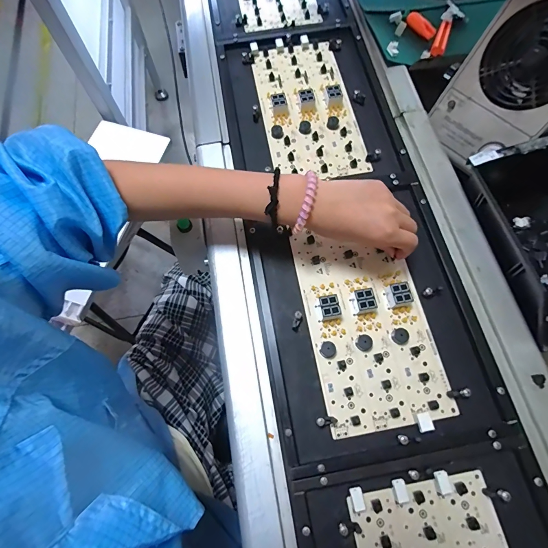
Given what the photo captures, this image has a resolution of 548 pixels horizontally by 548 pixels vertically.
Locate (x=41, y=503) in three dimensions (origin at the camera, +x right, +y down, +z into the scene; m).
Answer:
(-0.137, 0.135, 0.187)

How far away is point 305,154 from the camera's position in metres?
0.446

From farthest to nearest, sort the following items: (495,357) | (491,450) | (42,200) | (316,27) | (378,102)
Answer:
(316,27)
(378,102)
(495,357)
(491,450)
(42,200)

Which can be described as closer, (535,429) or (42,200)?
(42,200)

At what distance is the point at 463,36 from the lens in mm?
525

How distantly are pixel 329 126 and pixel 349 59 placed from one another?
0.141 m

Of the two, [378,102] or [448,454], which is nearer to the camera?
[448,454]

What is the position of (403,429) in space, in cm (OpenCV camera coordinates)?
(13.1, 15.7, 32.1)

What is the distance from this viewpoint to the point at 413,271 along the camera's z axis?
38.5cm

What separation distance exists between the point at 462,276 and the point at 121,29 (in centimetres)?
125.6

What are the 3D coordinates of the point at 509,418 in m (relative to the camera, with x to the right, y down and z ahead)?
(0.233, 0.144, 0.315)

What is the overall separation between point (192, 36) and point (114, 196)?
37.9cm

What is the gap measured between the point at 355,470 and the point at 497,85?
1.674 feet

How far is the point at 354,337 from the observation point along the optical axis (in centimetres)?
35.5

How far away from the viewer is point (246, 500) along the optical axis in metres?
0.294

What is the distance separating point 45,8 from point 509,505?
1012 mm

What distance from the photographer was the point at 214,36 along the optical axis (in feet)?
1.721

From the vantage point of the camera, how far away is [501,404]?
1.053ft

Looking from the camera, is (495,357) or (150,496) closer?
(150,496)

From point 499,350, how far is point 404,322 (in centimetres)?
9.9

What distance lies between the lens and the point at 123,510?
0.708 feet

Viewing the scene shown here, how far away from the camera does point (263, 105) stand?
1.559ft

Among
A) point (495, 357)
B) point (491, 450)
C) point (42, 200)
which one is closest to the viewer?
point (42, 200)
